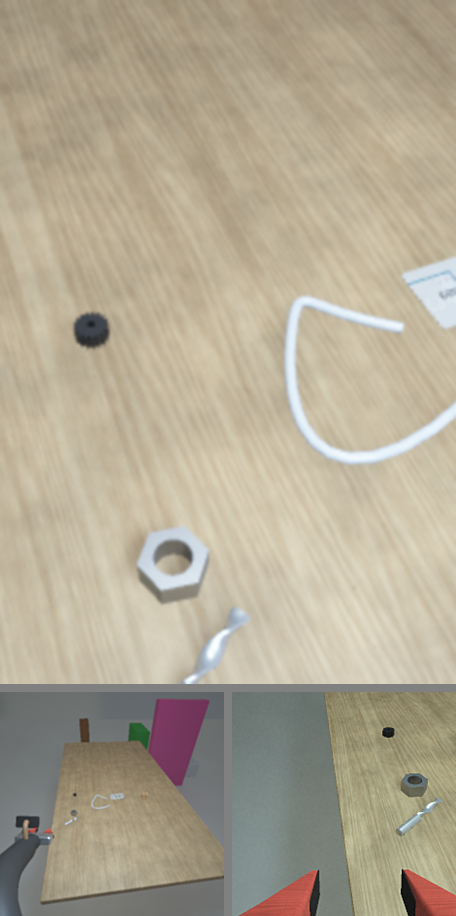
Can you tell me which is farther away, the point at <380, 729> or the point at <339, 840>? The point at <339, 840>, by depth.
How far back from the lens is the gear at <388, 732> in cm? That's 49.5 centimetres.
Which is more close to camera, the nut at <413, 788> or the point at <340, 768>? The nut at <413, 788> is nearer the lens.
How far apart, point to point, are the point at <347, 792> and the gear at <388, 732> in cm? Best guess: 17.4 centimetres.
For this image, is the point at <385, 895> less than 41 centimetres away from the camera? Yes.
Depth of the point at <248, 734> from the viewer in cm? Roughly 197.4 centimetres.
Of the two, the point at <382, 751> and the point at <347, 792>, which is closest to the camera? The point at <347, 792> is closer.
